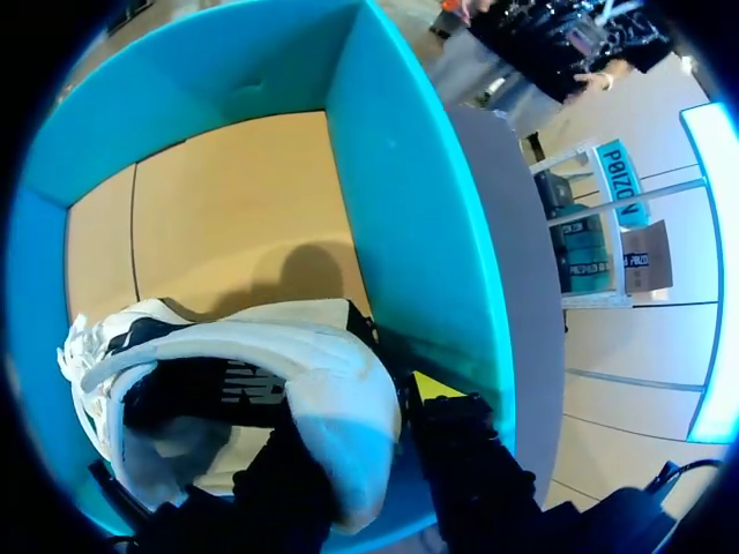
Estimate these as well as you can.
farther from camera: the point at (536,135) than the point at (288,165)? yes
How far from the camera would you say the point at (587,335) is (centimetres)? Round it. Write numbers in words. one hundred twenty-four centimetres
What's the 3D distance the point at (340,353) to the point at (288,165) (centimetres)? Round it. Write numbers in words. eighteen centimetres
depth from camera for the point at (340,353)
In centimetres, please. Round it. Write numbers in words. eight centimetres
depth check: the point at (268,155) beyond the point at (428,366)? yes
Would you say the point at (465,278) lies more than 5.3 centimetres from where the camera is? yes
